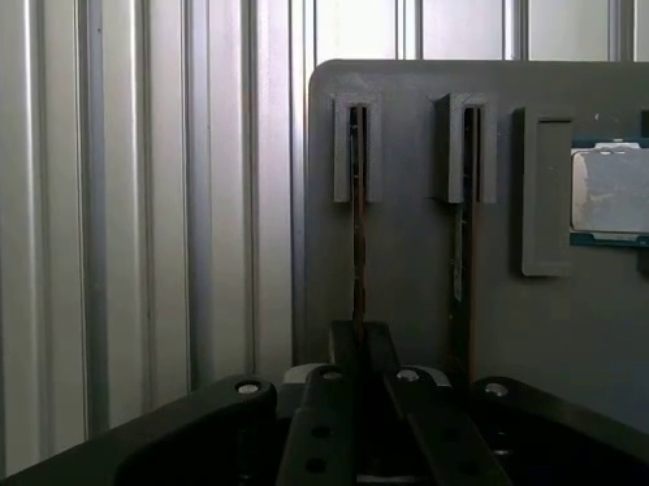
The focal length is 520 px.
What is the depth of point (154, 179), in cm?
19.0
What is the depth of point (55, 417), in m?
0.193
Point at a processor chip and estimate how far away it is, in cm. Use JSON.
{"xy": [626, 179], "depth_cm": 17.2}
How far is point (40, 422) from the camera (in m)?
0.193
